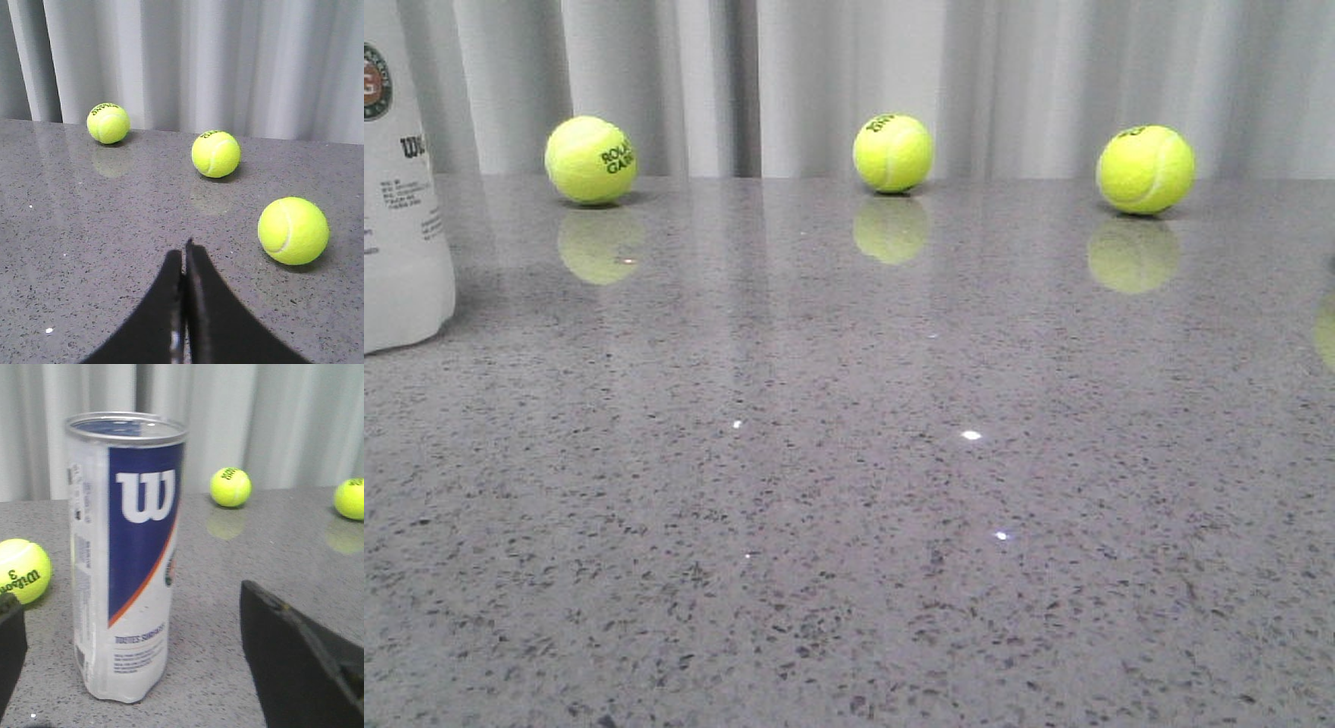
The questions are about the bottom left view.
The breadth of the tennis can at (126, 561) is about 6.8 cm.
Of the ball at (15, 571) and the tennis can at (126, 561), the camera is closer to the tennis can.
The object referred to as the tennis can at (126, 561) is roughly 21.2 cm long.
